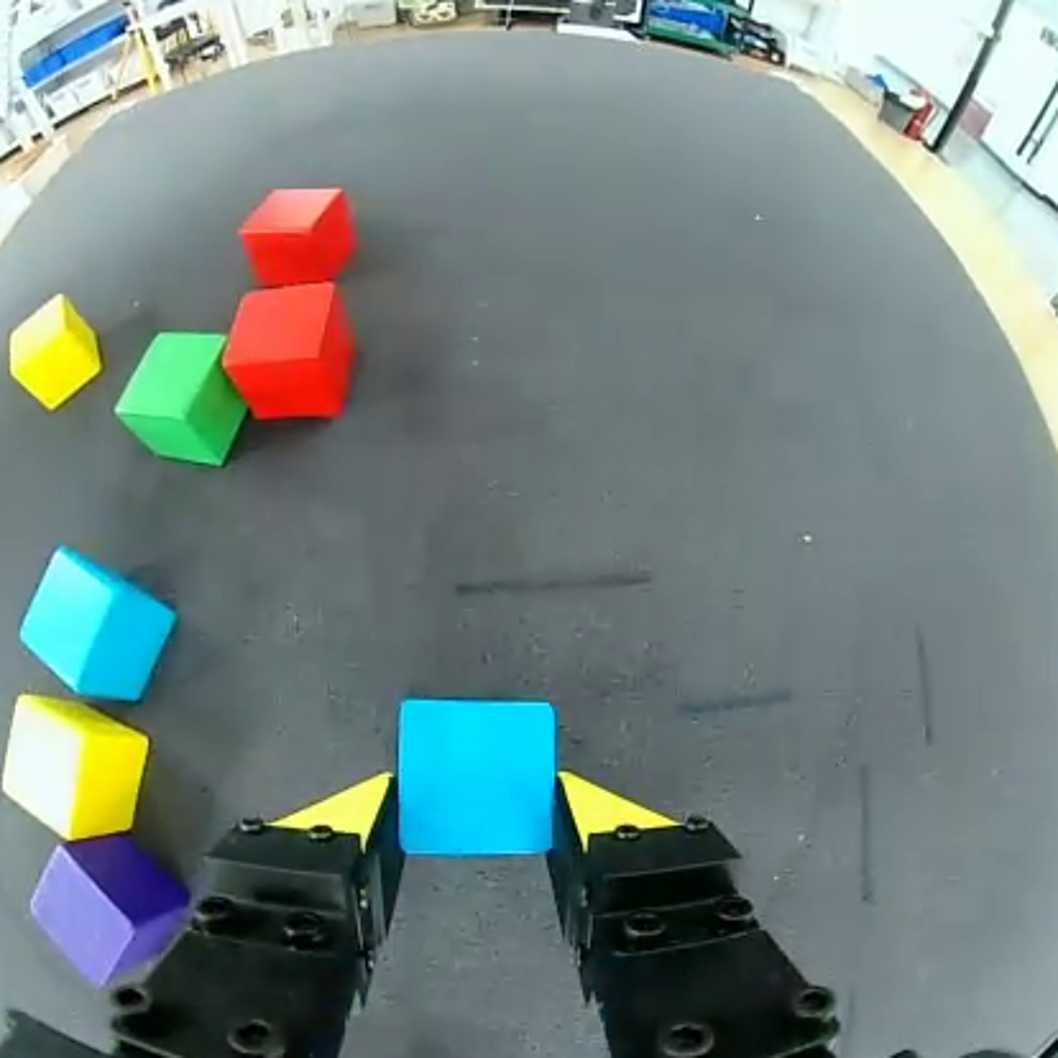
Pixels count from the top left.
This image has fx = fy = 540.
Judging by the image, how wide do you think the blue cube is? About 1.2 inches
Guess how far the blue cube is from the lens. About 3.8 inches
